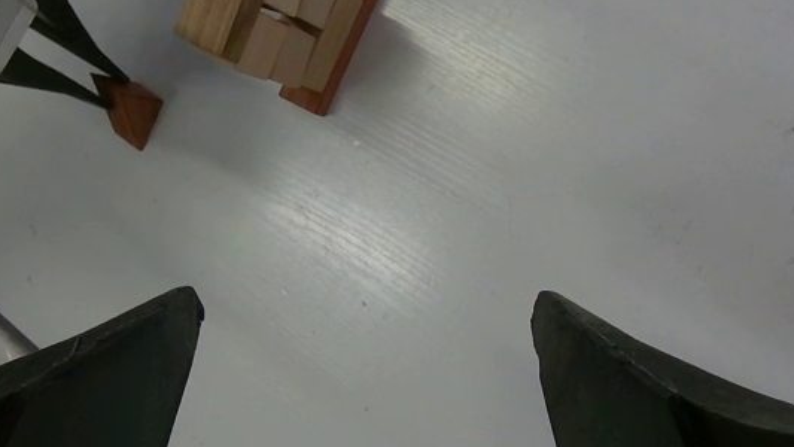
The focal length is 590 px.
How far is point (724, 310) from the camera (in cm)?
30.1
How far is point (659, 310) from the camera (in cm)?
31.2
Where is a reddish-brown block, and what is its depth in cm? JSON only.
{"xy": [136, 106], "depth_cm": 40.3}
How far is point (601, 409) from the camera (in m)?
0.10
